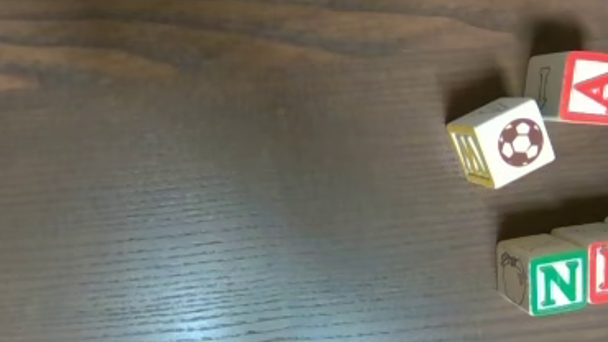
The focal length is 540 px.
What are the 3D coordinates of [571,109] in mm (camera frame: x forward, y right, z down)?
(237, 116, -27)

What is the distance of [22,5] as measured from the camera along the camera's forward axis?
226mm

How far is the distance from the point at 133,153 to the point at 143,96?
0.026 m

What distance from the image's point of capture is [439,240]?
0.881 ft

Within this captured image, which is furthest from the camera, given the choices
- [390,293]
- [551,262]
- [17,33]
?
[390,293]

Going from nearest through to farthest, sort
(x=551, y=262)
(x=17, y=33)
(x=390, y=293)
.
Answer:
(x=17, y=33) → (x=551, y=262) → (x=390, y=293)

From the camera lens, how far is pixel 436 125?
0.261m

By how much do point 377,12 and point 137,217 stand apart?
0.476 ft

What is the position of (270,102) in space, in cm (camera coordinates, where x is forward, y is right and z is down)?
(24.7, -1.6, -3.1)

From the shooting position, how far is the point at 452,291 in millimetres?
273

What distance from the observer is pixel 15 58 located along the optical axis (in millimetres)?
228

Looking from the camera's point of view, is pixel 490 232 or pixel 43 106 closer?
pixel 43 106

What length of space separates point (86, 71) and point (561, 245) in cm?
23.3

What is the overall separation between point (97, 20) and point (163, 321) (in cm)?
14.0

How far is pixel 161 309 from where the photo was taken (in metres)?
0.250

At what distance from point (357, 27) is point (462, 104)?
0.063 metres

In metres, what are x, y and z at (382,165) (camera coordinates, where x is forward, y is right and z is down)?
(0.259, 0.037, -0.002)

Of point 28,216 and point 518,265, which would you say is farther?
point 518,265

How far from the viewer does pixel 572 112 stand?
23.8 centimetres

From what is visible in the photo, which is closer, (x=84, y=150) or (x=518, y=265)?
(x=84, y=150)

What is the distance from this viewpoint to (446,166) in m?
0.264

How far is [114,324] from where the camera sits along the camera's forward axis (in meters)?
0.248

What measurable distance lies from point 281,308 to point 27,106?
14.9cm
